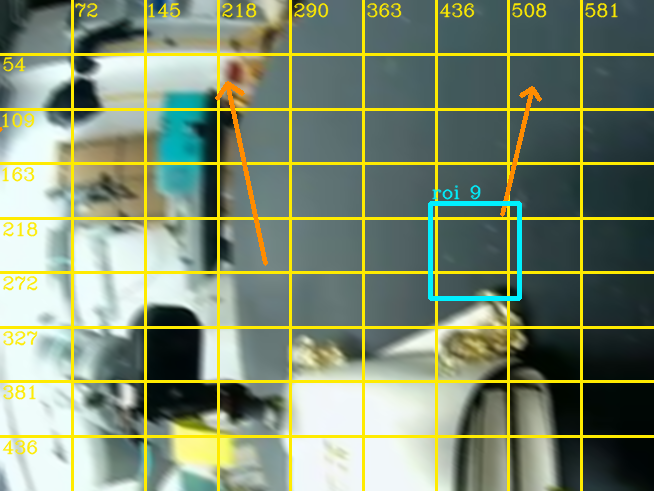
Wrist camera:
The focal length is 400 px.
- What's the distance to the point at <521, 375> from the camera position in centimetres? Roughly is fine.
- The point at <521, 375> sits 13 centimeters from the camera.
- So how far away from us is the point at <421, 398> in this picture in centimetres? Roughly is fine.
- From where the picture was taken, the point at <421, 398> is about 14 centimeters away.
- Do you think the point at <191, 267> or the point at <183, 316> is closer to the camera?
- Of the point at <191, 267> and the point at <183, 316>, the camera is closer to the point at <183, 316>.
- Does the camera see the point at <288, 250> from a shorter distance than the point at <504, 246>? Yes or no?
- No.
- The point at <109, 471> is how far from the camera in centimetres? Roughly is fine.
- The z-distance from the camera to the point at <109, 471> is 36 centimeters.
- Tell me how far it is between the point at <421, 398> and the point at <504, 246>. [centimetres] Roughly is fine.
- The distance from the point at <421, 398> to the point at <504, 246> is 7 centimeters.
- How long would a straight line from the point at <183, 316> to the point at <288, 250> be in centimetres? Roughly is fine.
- The distance separating the point at <183, 316> and the point at <288, 250> is roughly 14 centimeters.
